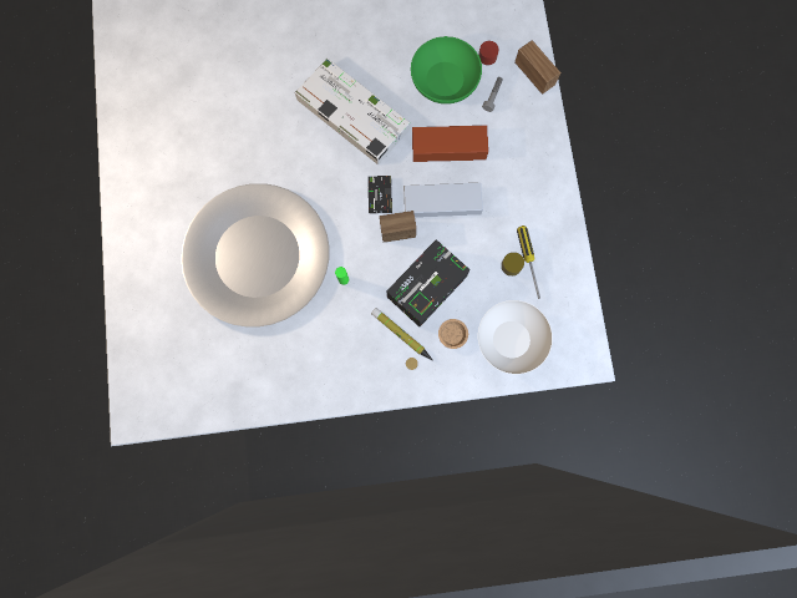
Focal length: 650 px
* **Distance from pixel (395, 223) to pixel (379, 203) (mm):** 71
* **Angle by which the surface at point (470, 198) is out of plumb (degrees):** 90
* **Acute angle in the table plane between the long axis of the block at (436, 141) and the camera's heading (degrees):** 90
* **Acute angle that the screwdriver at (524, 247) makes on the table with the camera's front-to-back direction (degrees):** 10
